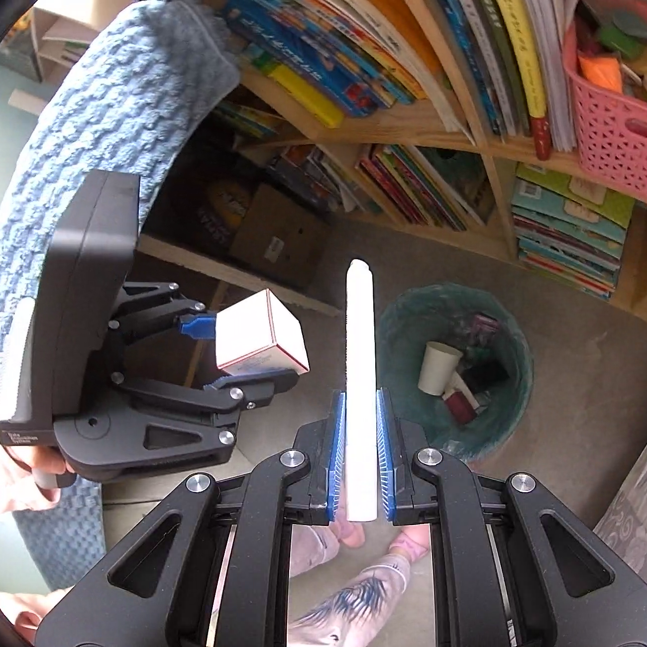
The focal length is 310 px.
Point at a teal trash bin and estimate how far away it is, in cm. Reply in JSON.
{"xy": [506, 319], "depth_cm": 35.4}
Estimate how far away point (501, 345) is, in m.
0.427
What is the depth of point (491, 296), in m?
0.362
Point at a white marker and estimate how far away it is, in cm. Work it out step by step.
Pixel: (360, 378)
Opposite edges: (346, 391), (376, 391)
Size in the image = 376 − 346 = 30 px
Physical size ≈ 1.2 cm
Distance = focal length × physical size / size in the image = 310 × 1.2 / 30 = 12.4 cm
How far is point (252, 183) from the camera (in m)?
0.655
